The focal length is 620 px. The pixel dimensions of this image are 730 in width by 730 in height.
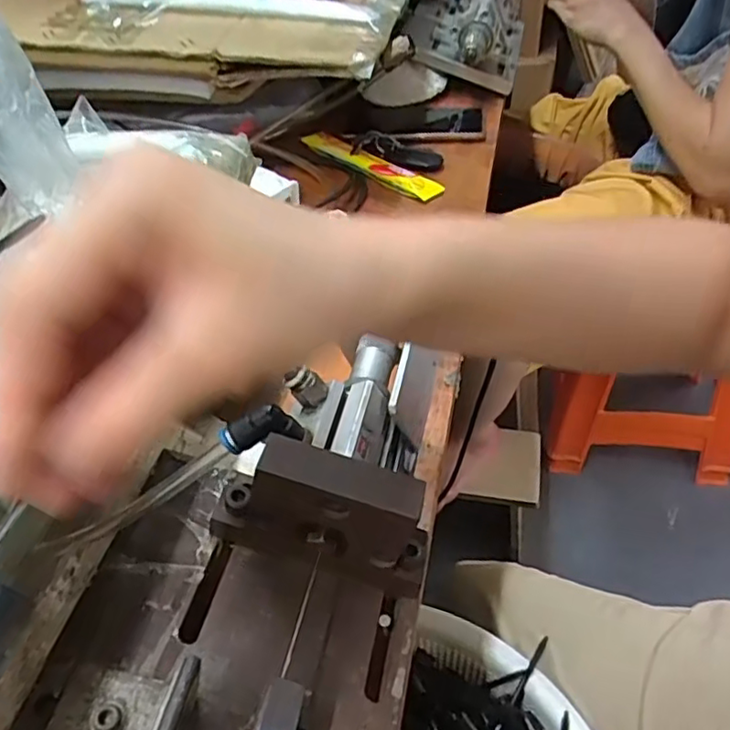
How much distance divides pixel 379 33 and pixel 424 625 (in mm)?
548

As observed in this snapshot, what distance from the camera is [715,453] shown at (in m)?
1.140

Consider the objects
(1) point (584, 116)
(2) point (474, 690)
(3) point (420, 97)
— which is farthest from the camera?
(1) point (584, 116)

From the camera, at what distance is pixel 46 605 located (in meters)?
0.278

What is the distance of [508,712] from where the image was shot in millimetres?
435

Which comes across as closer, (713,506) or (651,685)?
(651,685)

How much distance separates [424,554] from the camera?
11.59 inches

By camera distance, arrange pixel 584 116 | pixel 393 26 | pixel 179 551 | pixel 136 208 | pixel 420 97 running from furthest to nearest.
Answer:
pixel 584 116
pixel 420 97
pixel 393 26
pixel 179 551
pixel 136 208

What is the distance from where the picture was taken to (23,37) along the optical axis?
2.082 feet

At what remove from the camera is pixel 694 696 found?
1.274 ft

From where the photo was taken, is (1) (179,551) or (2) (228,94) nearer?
(1) (179,551)

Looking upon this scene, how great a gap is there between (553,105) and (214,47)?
0.719 m

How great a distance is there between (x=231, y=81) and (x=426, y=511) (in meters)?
0.478

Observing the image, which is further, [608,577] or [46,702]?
[608,577]

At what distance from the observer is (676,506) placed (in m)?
1.158

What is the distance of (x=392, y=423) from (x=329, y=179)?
0.412 m

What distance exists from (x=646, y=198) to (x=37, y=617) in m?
0.772

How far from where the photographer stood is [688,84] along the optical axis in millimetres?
704

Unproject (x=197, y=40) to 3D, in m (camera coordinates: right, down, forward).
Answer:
(-0.165, -0.319, 0.607)

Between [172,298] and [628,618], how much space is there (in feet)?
1.468

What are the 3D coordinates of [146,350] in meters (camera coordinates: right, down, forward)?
(-0.055, -0.004, 0.154)

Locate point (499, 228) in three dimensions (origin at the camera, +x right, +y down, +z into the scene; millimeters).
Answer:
(52, -52, 236)

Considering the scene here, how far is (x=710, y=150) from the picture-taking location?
66.0 centimetres
